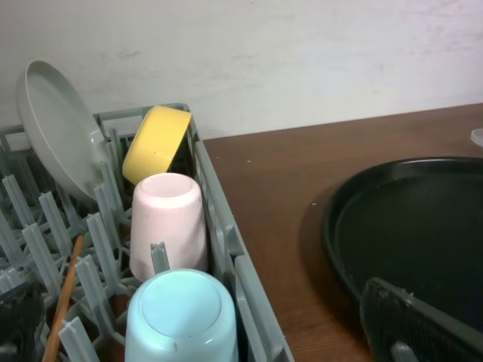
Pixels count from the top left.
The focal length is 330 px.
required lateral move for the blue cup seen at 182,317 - Left
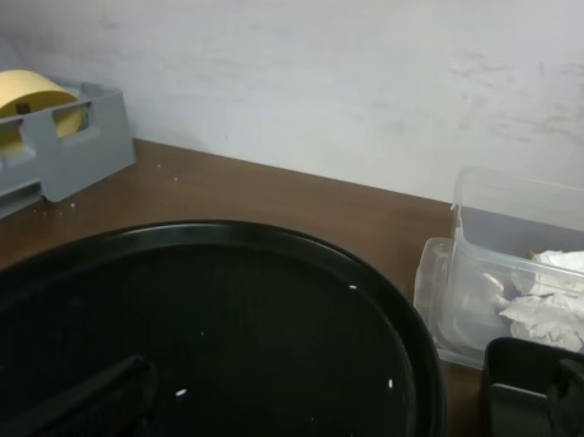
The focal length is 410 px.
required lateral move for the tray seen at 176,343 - Left
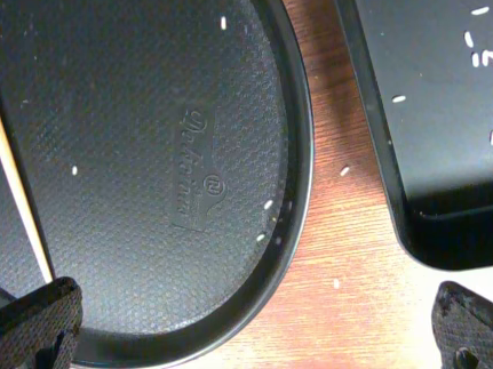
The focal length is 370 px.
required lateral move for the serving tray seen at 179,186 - Left
